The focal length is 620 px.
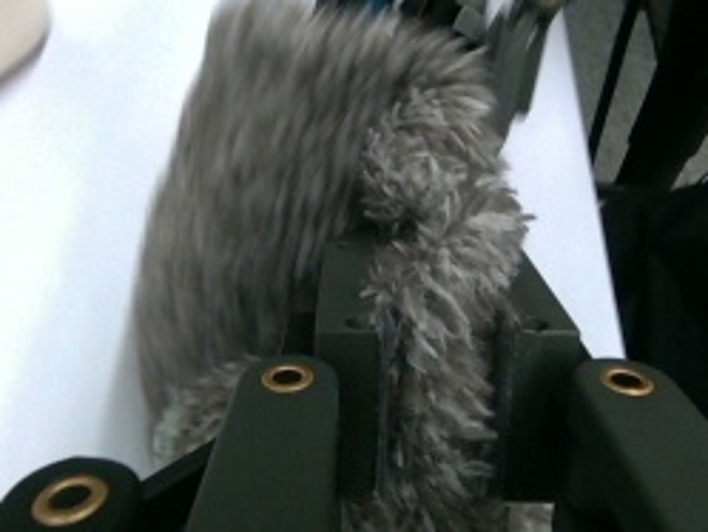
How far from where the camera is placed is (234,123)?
0.425ft

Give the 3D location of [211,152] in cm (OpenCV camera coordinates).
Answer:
(-3.0, -2.4, 13.2)

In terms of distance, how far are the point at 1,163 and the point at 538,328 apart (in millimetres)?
256

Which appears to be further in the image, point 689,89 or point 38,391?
point 689,89

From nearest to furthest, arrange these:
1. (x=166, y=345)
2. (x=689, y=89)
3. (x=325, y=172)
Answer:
(x=325, y=172)
(x=166, y=345)
(x=689, y=89)

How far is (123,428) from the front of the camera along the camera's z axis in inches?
8.64

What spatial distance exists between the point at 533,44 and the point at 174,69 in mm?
194

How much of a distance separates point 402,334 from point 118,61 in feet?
0.856

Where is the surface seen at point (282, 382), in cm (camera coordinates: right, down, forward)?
(-0.8, 1.4, 7.4)

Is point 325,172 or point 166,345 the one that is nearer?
point 325,172

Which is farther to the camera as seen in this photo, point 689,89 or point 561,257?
point 689,89

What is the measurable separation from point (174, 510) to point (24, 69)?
279 millimetres

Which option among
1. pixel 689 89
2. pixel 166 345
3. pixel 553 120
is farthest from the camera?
pixel 689 89

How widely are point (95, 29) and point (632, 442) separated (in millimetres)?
312

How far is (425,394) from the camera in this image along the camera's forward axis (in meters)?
0.083

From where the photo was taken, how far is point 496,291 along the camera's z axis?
0.087 m

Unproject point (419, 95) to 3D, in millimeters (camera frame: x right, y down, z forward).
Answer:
(12, -32, 113)

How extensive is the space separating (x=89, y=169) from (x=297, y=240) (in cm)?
18.2

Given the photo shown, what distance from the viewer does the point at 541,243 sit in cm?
26.7

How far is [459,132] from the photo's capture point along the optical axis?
0.105 m

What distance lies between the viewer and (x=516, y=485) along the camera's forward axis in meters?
0.082

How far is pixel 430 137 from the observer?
0.341 feet

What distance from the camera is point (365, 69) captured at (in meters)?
0.118
